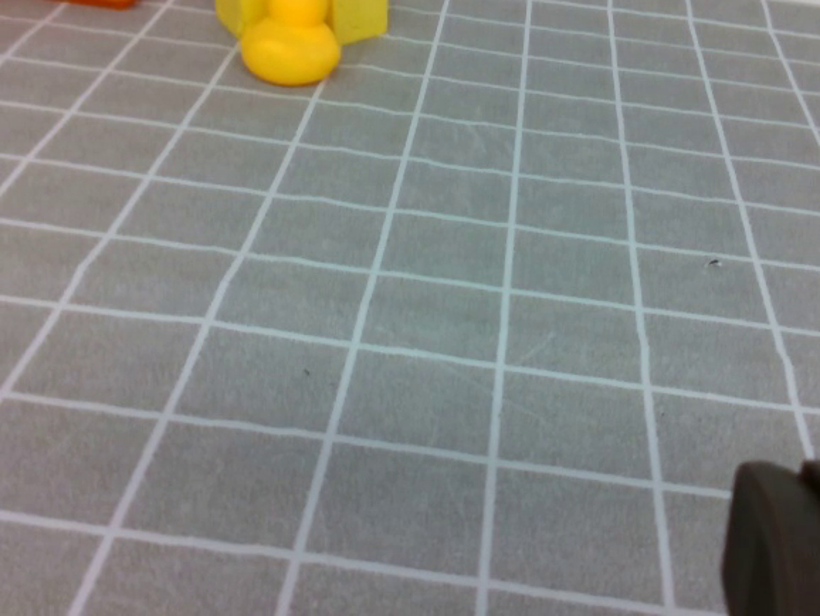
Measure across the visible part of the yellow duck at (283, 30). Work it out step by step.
Physical span ≈ 4.2 cm
Edges: (239, 42), (324, 21)
Span in pixels = √((324 - 239)² + (42 - 21)²) = 88 px
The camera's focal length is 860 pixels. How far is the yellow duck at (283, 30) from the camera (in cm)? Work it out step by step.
Distance = focal length × physical span / span in pixels = 860 × 4.2 / 88 = 41.0 cm
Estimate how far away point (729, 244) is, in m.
0.363
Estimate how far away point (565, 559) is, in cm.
24.0
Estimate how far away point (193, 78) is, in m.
0.417
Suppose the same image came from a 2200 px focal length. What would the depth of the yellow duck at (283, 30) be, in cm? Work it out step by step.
Distance = focal length × physical span / span in pixels = 2200 × 4.2 / 88 = 105.0 cm
